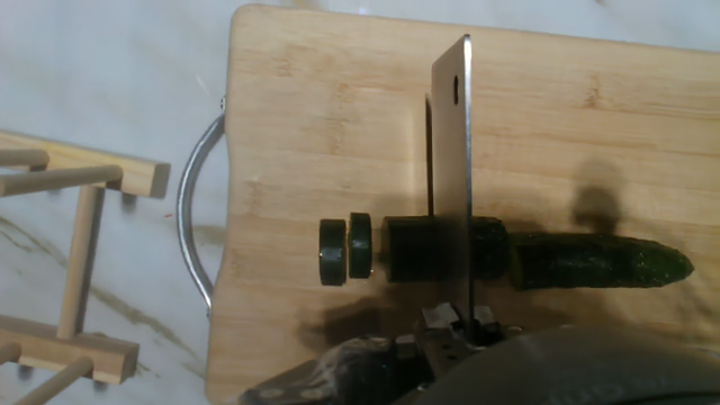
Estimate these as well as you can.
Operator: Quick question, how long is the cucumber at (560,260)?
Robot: 10.0 cm
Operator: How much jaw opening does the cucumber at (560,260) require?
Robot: 2.9 cm
